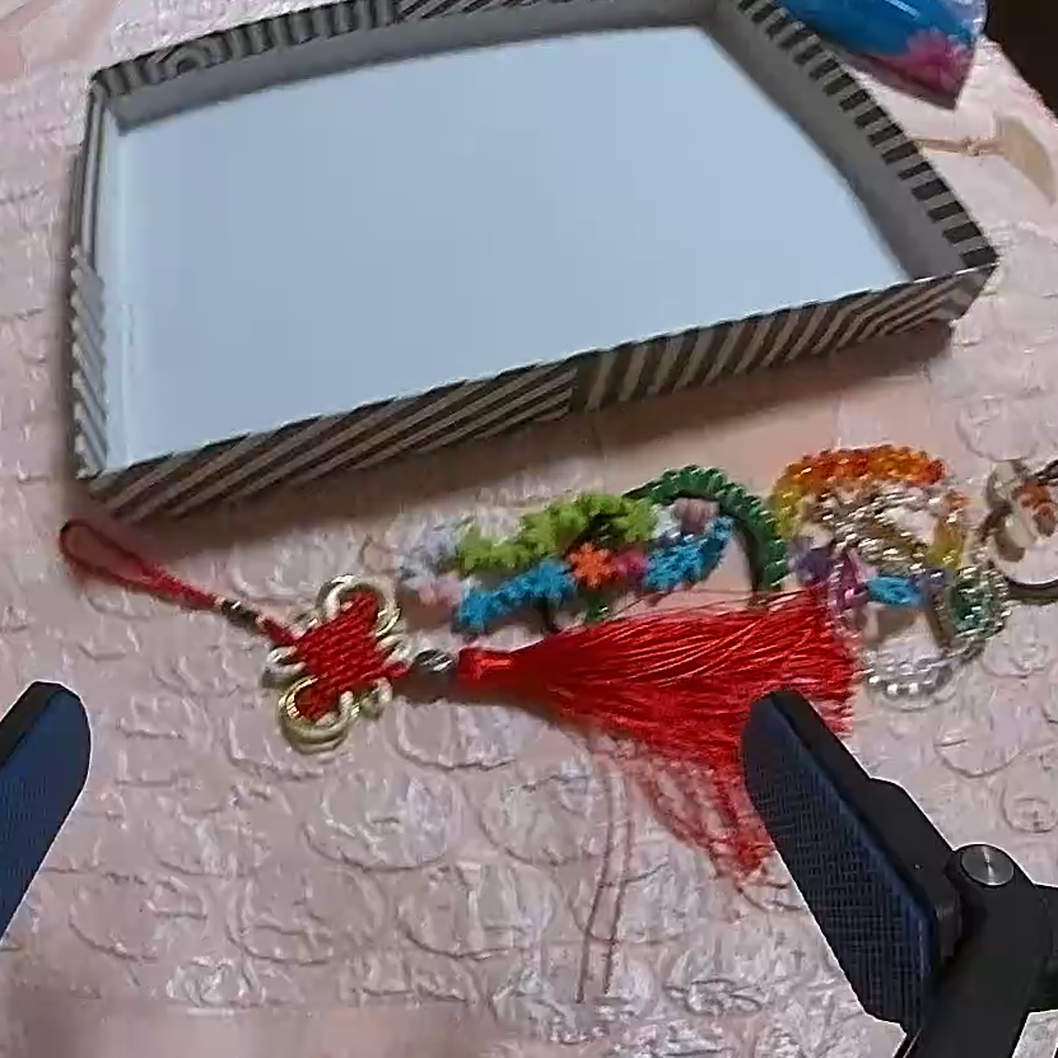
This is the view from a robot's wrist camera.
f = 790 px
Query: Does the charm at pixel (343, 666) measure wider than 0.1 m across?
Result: no
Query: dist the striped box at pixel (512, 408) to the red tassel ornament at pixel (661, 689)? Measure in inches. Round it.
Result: ~4 in
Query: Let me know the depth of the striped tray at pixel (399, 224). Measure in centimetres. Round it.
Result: ~29 cm
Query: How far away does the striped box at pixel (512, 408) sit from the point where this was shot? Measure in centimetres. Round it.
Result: ~23 cm
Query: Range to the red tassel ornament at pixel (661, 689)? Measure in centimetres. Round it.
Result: ~21 cm
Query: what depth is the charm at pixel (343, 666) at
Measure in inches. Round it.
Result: ~8 in
